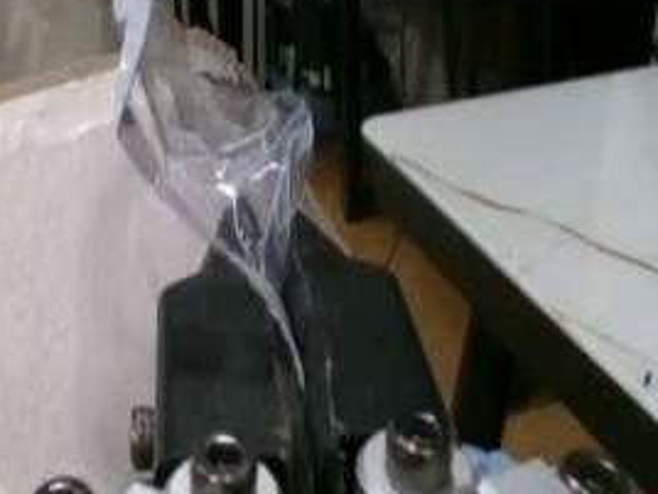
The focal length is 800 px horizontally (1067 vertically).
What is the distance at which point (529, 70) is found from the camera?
1.648 metres

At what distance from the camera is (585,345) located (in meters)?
0.423

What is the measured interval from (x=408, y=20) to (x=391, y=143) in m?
1.777

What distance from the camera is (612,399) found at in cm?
40.7

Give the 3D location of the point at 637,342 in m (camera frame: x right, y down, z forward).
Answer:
(0.148, 0.035, 0.424)

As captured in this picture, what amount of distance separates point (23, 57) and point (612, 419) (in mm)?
916

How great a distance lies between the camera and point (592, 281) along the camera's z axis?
47.5cm

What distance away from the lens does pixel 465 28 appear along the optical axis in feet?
7.816

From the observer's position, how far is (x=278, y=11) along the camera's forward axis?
3313mm

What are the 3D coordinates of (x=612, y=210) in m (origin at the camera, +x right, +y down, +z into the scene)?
(0.177, -0.018, 0.550)

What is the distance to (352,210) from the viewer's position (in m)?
2.633

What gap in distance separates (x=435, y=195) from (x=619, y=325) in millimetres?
175

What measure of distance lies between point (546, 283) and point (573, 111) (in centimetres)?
26.8

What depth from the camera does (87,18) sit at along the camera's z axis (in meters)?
1.108

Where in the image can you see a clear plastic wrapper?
(224, 156)
